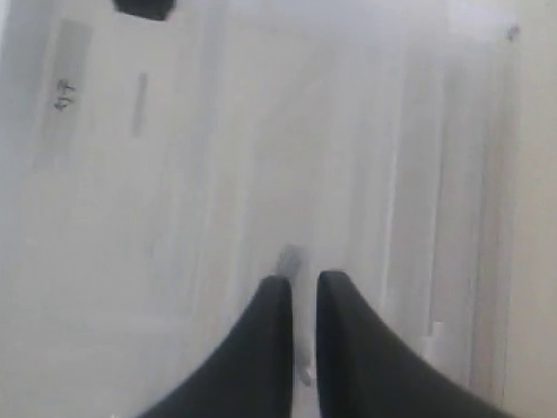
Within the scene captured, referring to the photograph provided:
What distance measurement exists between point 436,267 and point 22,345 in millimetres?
195

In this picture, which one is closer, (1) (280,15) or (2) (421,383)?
(2) (421,383)

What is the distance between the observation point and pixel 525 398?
23.0cm

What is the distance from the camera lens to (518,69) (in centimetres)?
26.9

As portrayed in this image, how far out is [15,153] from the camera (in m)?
0.234

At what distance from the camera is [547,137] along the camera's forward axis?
242 millimetres

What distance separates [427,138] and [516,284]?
0.091 m

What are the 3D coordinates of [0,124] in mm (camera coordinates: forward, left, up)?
(232, 114, 35)

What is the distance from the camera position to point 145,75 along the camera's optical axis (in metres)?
0.255

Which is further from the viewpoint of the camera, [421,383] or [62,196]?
[62,196]

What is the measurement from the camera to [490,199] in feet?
0.895

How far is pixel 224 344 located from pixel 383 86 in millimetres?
229

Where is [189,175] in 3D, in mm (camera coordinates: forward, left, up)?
(259, 41, 16)

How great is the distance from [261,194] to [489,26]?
15.4 cm

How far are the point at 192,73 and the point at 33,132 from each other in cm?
7.4

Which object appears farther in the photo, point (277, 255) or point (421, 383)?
point (277, 255)

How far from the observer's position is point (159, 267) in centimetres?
25.0

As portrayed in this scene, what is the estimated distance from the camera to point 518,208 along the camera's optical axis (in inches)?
9.94

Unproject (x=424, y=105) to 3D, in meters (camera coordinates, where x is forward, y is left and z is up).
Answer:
(0.299, -0.079, 0.056)

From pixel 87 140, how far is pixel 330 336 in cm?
18.6

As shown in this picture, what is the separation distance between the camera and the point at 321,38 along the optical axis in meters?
0.285
